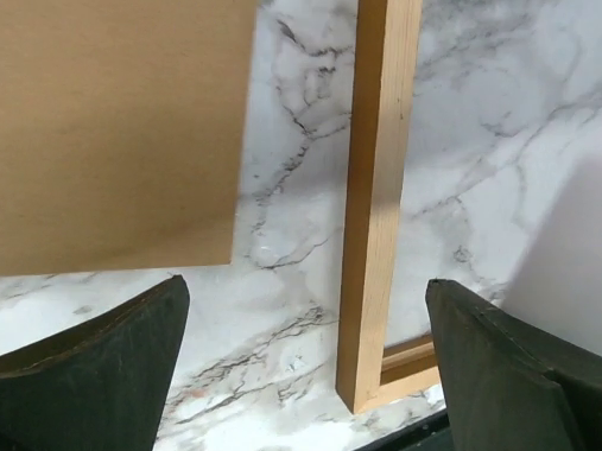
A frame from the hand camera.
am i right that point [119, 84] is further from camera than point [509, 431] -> Yes
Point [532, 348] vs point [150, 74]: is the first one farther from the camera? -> No
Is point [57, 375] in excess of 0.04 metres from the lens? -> Yes
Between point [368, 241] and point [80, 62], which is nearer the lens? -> point [80, 62]
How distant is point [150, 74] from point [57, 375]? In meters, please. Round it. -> 0.11
